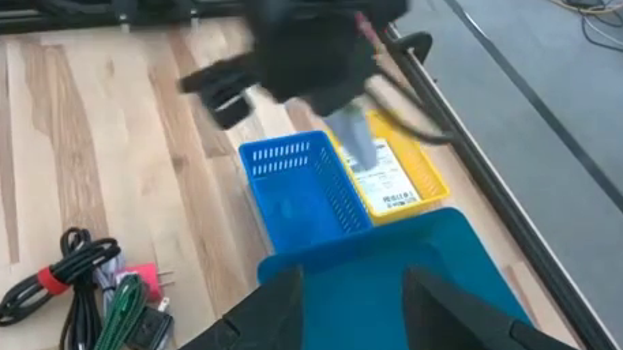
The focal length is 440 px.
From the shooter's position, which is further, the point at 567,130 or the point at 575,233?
the point at 567,130

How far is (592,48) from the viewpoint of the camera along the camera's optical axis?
268.1cm

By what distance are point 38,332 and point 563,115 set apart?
2.436 meters

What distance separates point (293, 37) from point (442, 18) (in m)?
2.606

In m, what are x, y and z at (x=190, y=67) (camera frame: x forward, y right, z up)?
(0.679, -0.183, 0.161)

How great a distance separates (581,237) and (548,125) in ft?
2.076

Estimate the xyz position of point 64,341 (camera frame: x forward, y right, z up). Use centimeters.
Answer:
(40.6, -23.3, -15.7)

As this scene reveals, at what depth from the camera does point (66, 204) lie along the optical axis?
50.7 centimetres

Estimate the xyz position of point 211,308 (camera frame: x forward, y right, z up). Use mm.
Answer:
(465, -106, -143)

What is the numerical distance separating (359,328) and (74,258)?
0.300 m

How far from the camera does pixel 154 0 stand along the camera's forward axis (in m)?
0.705

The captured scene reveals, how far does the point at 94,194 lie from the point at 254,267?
0.210m

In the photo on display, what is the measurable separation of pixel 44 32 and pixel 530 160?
1938mm

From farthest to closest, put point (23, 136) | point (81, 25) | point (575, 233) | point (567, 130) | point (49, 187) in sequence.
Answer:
1. point (567, 130)
2. point (575, 233)
3. point (81, 25)
4. point (23, 136)
5. point (49, 187)

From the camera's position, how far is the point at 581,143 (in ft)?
7.025

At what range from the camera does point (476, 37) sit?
8.314 feet

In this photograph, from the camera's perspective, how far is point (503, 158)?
1984 millimetres

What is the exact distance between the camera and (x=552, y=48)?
260.2cm

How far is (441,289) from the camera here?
8.7 cm

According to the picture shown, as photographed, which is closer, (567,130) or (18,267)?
(18,267)

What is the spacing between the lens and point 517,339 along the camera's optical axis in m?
0.066

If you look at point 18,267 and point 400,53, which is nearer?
point 18,267

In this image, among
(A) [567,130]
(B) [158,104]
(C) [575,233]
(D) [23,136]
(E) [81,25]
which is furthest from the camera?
(A) [567,130]
